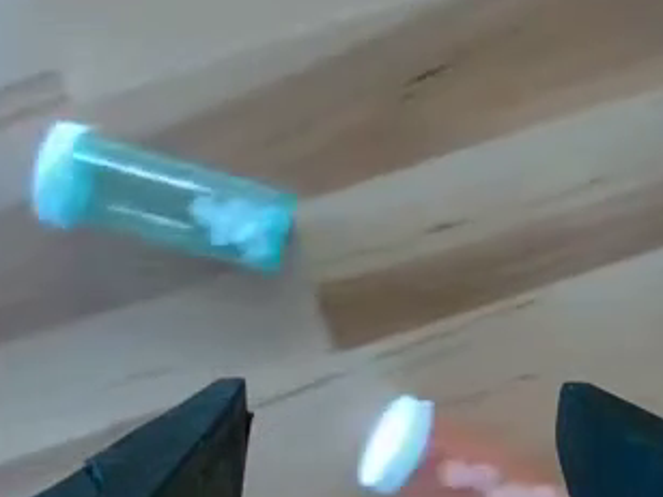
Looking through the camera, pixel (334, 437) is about 19 centimeters away.
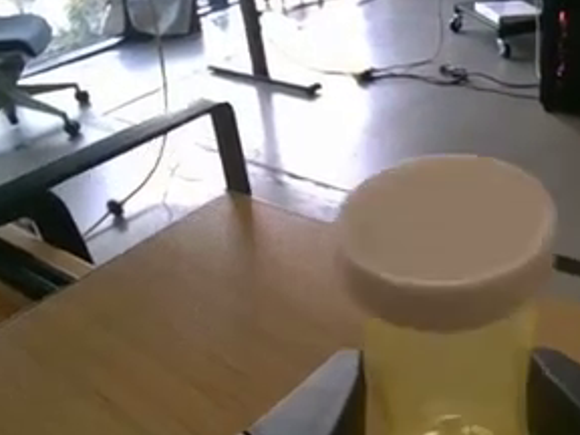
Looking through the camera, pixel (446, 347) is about 8 centimeters away.
